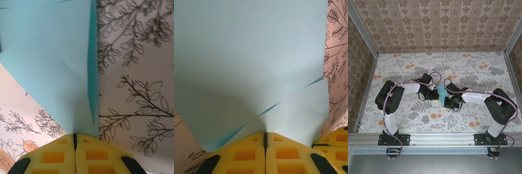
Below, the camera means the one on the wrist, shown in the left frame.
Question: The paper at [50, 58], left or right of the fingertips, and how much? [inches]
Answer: Left: 0.5 inches.

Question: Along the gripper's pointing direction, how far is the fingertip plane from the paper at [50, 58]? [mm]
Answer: 7 millimetres.

